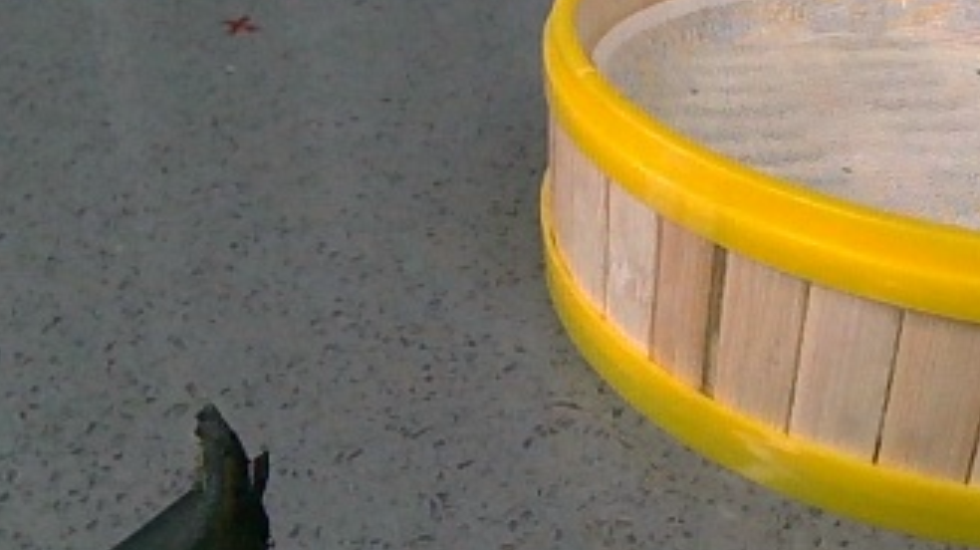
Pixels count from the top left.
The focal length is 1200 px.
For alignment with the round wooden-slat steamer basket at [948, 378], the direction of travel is right.
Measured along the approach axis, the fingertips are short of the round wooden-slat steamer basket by 10 cm.
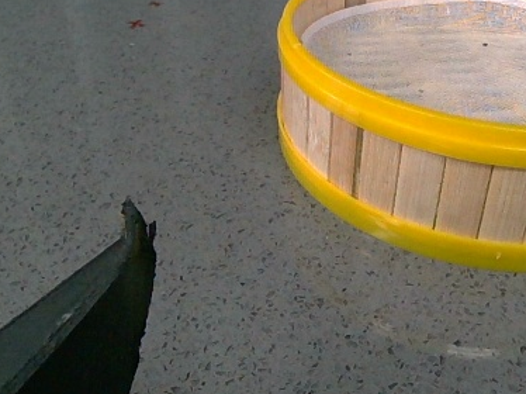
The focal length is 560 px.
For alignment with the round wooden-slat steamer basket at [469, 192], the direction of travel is right.
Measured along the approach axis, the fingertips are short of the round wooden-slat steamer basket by 10 cm.
